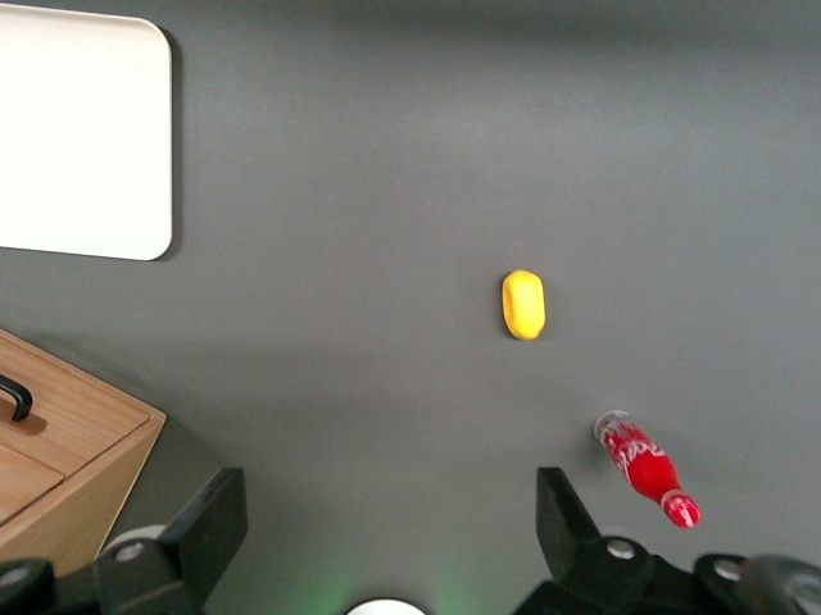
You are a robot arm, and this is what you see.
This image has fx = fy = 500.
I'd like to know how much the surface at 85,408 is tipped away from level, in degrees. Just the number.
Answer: 89
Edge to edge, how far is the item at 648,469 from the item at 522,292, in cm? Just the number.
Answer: 14.9
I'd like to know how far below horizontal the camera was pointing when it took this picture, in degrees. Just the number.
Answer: 78
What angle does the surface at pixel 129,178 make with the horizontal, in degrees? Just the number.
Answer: 1
